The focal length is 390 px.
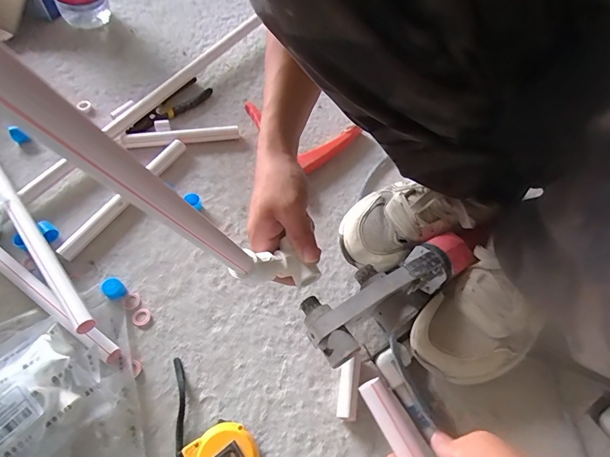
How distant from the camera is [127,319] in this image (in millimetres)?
461

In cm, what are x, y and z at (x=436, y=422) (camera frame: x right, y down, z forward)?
(14.7, 21.7, 43.7)

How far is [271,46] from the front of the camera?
0.436 metres

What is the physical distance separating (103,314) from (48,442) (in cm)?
14.0

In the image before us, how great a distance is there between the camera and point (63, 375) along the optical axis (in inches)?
15.09

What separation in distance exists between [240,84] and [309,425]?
1.846 feet

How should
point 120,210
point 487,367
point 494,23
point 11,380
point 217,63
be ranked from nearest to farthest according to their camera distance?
point 494,23 → point 11,380 → point 487,367 → point 120,210 → point 217,63

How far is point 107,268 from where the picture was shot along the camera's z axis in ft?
1.641

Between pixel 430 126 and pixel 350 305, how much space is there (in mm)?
184

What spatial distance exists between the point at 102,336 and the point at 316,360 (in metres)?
0.239

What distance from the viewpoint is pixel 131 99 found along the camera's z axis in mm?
635

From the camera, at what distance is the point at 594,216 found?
0.646 ft

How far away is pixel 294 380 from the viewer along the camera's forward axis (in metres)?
0.447

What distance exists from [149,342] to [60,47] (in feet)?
1.969

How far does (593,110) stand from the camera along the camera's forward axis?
0.872 feet

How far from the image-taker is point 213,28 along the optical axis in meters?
0.780

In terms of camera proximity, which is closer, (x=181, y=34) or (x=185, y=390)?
(x=185, y=390)

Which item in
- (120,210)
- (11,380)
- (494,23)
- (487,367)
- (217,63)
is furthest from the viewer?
(217,63)

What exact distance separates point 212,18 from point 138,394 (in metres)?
0.715

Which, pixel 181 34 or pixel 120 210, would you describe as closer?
pixel 120 210

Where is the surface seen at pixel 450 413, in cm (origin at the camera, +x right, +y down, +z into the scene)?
(16.7, 21.3, 45.0)

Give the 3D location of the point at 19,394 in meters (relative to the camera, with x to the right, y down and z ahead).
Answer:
(-0.276, 0.160, 0.374)

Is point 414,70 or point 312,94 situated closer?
point 414,70
